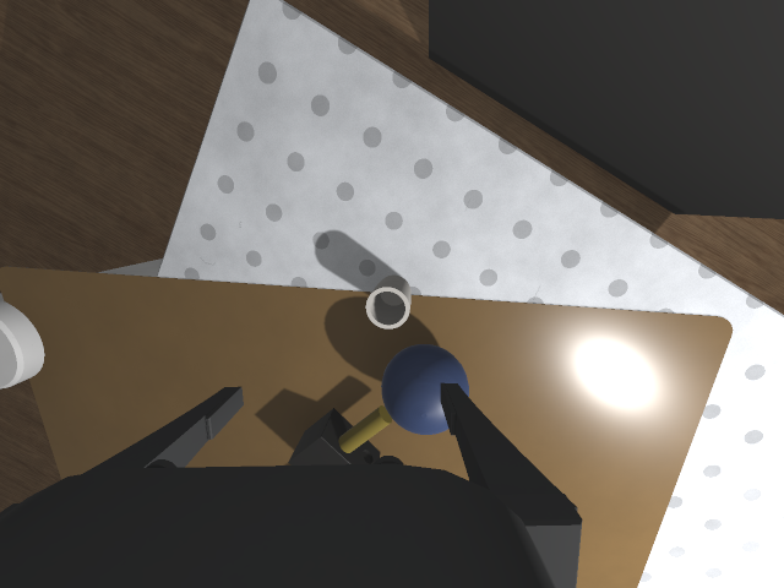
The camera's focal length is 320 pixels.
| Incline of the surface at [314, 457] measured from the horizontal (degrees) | 0 |
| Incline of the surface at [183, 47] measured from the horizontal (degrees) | 0 |
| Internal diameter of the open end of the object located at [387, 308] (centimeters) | 2.4 |
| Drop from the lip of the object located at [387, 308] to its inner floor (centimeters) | 4.0 |
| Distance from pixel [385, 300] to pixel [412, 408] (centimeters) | 8.7 |
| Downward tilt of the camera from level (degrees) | 73 |
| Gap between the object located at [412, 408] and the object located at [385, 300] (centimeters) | 2.4 |
